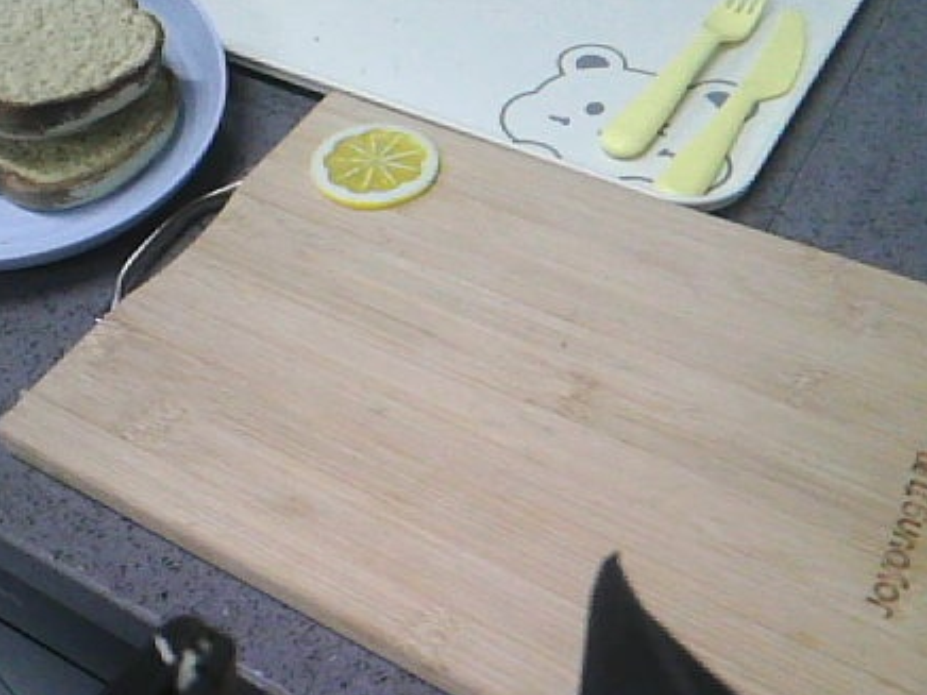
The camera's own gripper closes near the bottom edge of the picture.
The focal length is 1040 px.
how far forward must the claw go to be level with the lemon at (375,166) 383 millimetres
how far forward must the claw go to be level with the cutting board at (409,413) 265 millimetres
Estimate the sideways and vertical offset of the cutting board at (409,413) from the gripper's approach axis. right by 6 millimetres / down by 71 millimetres
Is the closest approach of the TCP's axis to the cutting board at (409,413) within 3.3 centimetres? no
